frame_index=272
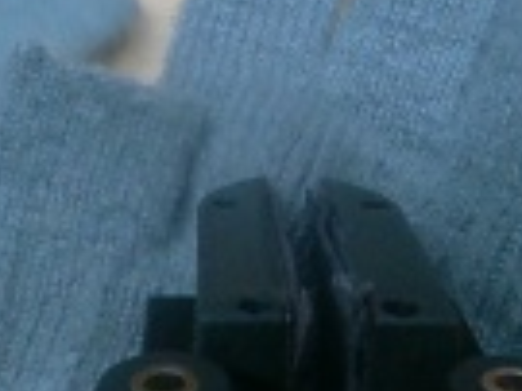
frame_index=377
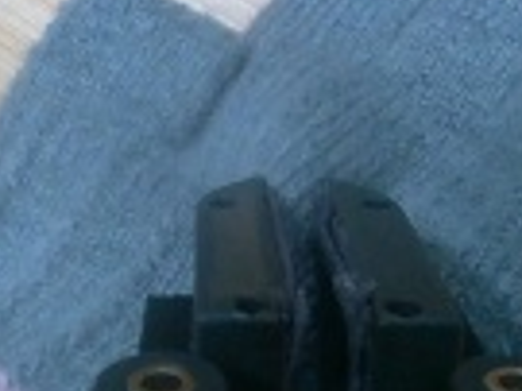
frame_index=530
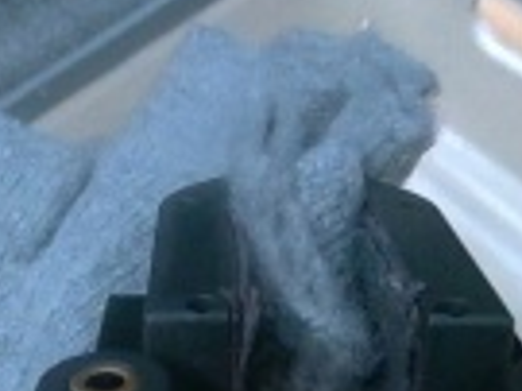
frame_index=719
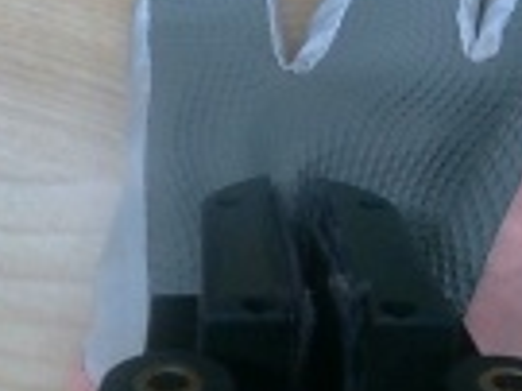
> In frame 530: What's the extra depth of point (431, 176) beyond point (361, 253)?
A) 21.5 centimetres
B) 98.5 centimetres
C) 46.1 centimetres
A
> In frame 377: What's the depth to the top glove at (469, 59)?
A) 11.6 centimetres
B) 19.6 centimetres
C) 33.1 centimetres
A
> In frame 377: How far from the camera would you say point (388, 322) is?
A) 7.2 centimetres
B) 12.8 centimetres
A
